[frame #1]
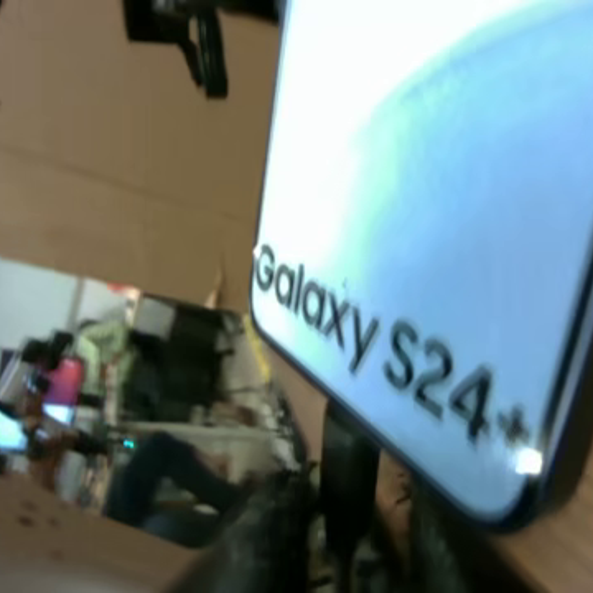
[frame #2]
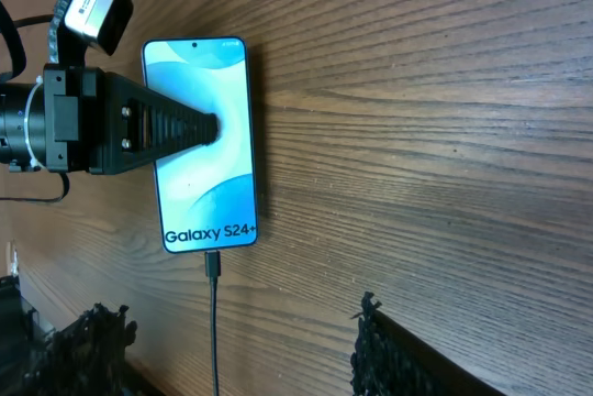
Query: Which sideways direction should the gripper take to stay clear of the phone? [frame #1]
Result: left
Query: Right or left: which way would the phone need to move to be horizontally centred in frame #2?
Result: right
